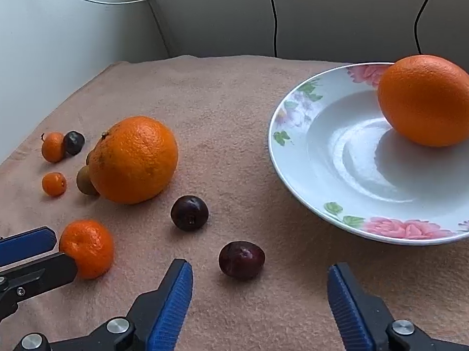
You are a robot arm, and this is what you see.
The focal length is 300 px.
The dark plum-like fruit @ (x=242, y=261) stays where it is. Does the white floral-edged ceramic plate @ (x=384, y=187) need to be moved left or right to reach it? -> Left
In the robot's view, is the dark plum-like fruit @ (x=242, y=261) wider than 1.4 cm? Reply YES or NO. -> YES
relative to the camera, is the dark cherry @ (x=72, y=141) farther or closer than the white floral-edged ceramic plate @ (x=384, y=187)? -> Farther
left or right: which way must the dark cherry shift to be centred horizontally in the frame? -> Right
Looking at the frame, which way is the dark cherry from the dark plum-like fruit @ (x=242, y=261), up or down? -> Up
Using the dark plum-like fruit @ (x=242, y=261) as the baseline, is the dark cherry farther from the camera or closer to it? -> Farther
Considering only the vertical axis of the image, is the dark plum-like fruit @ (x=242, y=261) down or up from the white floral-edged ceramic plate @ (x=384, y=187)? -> Down
